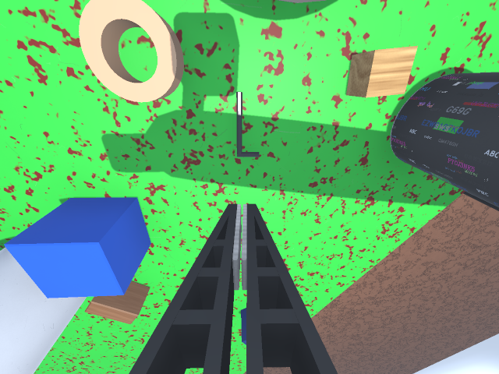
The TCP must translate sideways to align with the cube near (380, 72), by 3.5 in to the right.
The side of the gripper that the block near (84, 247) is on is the left.
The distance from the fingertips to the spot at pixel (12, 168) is 8.4 in.
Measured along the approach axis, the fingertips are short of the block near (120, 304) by 2.2 in.
